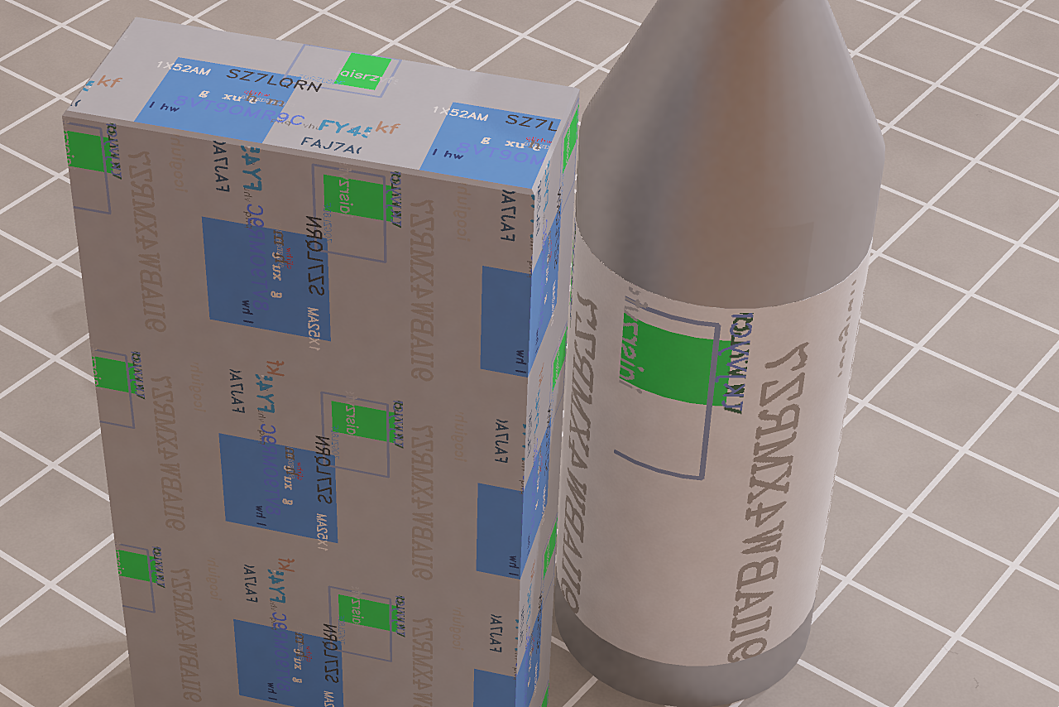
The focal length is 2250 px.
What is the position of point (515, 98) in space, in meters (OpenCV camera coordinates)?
(-0.003, -0.049, 0.429)

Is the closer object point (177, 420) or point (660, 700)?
point (177, 420)

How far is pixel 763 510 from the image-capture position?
50.9cm

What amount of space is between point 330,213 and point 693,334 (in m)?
0.092

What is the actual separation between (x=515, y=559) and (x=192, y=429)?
7.2cm

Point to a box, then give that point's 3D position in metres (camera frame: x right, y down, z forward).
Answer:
[326, 367], at (-0.040, 0.003, 0.445)

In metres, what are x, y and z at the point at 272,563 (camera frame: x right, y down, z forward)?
(-0.055, 0.045, 0.485)

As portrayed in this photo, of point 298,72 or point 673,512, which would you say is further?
point 673,512

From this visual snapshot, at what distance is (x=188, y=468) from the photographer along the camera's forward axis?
1.551 ft

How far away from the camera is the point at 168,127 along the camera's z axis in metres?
0.418

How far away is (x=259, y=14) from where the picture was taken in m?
0.788

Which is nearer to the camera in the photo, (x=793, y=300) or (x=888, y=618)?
(x=793, y=300)

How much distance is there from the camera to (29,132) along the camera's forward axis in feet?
2.389

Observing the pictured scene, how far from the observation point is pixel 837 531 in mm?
597

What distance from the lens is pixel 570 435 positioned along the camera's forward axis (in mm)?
523

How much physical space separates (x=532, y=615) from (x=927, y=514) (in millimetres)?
152

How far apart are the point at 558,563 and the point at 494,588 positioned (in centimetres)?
8.5

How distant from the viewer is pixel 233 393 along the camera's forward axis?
0.456m
